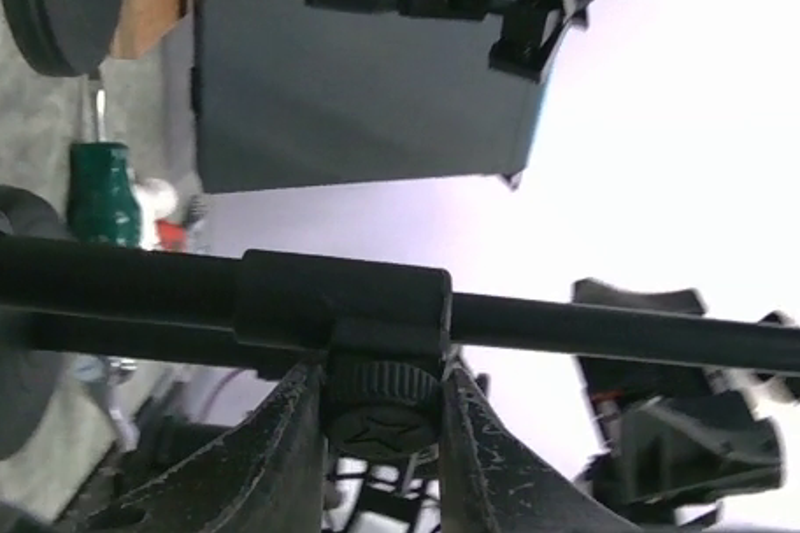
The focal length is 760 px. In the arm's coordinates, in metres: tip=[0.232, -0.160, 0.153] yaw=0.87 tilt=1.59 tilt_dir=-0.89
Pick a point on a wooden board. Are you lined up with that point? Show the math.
Wooden board: at (165, 11)
Spot straight below the gripper: (388, 377)
Error right in the picture: about -0.212 m
Error up in the picture: about -0.320 m, ignoring height (the point only appears above the landing spot because of the viewpoint)
Picture right, in the arm's axes = (cos(yaw), sin(yaw)) = (cos(0.87), sin(0.87)) = (0.645, 0.764)
Picture up, in the arm's axes = (-sin(yaw), cos(yaw)) = (-0.764, 0.645)
Move = error right * picture right + error up * picture up = -0.212 * (0.645, 0.764) + (-0.320) * (-0.764, 0.645) = (0.108, -0.368) m
Goal = tip + move = (0.232, -0.160) + (0.108, -0.368) = (0.340, -0.528) m
Distance to move = sqrt(0.108^2 + (-0.368)^2) = 0.384 m
Lined up (within 0.02 m)? 0.384 >= 0.02, so no
